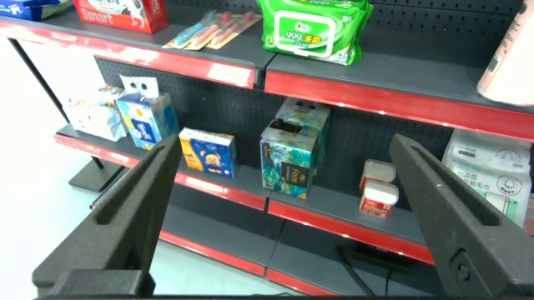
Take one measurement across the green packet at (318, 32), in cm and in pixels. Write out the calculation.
Real size ≈ 18.4 cm
Edge pixels: (263, 32), (361, 32)
Size in pixels = 361 − 263 = 98 px
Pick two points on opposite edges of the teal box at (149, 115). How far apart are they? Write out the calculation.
Real size ≈ 15.4 cm
Edge pixels: (127, 126), (172, 106)
Size in pixels = √((172 − 127)² + (126 − 106)²) = 49 px
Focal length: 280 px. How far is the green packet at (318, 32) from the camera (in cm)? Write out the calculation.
Distance = focal length × real size / size in pixels = 280 × 18.4 / 98 = 52.6 cm
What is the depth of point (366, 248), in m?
1.040
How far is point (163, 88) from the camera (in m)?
1.036
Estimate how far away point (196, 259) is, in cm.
111.5
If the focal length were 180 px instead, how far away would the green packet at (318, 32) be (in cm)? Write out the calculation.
Distance = focal length × real size / size in pixels = 180 × 18.4 / 98 = 33.8 cm
